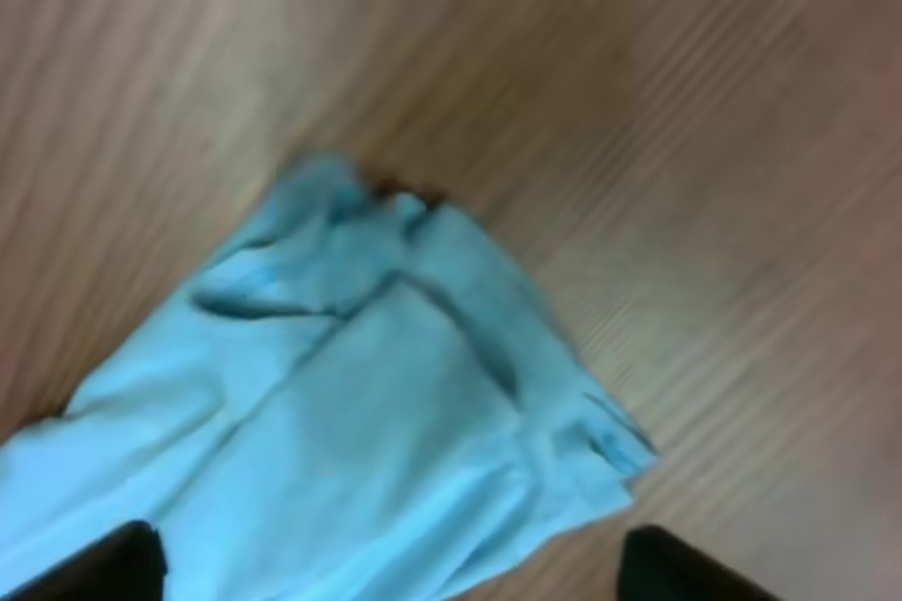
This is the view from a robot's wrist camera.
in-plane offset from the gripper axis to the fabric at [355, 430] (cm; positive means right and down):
(-1.4, 6.2)
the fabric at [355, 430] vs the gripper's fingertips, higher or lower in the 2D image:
higher
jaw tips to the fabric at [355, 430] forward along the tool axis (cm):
12.9
